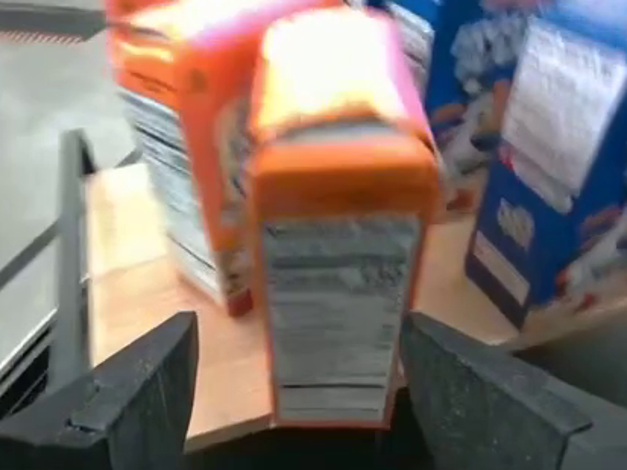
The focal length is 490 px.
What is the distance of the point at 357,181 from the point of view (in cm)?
10.4

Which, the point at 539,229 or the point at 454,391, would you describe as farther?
the point at 539,229

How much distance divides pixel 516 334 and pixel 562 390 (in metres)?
0.147

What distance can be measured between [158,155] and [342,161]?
93 millimetres

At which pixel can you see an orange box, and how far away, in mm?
(336,211), 109 mm

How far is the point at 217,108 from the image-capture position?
15.3cm

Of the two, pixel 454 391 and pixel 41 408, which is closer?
pixel 41 408

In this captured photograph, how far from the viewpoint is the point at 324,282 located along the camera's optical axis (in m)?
0.125

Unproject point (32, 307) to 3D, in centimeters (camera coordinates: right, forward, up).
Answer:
(-89.6, 146.6, -23.0)

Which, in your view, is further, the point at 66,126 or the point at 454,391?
the point at 66,126

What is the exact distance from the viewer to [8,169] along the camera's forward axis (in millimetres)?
2016

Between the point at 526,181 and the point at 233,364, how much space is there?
0.423 ft

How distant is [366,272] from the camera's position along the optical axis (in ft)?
0.403

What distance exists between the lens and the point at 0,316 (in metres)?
1.440

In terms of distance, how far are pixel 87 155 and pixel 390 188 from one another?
0.250 metres

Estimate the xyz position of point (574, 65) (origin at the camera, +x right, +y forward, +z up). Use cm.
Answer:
(7.3, 14.9, 4.8)

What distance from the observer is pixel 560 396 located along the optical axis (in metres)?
0.071

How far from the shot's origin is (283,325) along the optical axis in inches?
5.38
